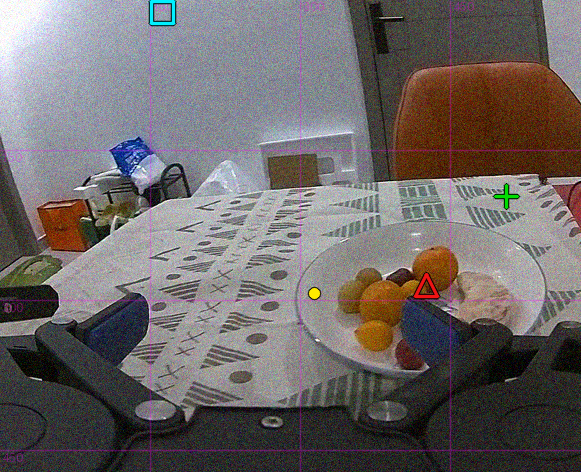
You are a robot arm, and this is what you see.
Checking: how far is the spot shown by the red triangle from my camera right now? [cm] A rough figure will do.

33 cm.

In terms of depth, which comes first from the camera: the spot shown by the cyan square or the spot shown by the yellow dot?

The spot shown by the yellow dot.

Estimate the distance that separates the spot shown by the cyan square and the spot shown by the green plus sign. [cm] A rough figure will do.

190 cm.

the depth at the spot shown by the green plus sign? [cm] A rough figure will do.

48 cm.

